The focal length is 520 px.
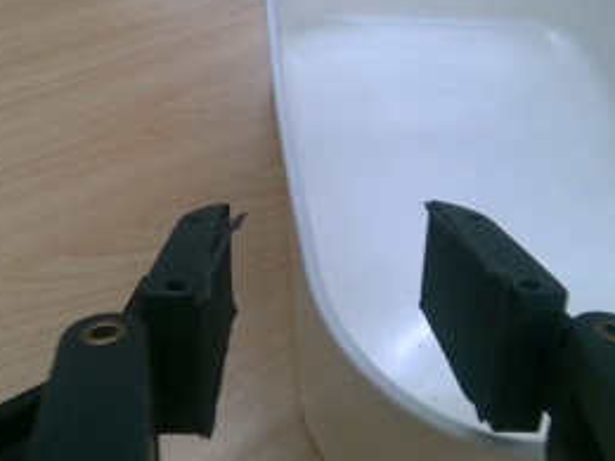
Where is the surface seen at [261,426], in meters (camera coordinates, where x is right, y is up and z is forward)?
(-0.016, -0.065, 0.171)

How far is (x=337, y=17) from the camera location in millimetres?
302

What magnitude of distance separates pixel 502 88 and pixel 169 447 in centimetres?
24.5

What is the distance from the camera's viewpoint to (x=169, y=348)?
0.060 metres

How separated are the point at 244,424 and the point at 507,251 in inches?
4.68

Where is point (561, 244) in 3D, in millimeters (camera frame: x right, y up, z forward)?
(111, -6, 230)

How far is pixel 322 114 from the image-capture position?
0.261 meters

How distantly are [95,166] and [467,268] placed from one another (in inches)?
7.56

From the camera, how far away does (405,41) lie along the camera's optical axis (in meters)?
0.303

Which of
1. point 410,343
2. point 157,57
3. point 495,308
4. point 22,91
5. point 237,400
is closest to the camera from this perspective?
point 495,308

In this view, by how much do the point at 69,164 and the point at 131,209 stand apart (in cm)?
4.0

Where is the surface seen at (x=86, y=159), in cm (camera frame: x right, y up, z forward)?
(-10.2, 3.3, 23.0)

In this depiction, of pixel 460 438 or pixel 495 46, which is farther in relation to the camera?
pixel 495 46

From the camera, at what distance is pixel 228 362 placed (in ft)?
0.598

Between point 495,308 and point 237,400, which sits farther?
point 237,400

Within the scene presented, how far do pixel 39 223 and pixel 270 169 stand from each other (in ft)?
0.337

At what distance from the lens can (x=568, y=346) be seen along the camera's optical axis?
70mm

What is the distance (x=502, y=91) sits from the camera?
28.5 cm

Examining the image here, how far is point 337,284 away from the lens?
0.207m

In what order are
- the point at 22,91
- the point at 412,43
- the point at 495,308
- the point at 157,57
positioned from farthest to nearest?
the point at 412,43 > the point at 157,57 > the point at 22,91 > the point at 495,308

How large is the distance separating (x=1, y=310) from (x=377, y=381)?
0.158 m

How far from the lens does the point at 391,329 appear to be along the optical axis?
0.200 metres
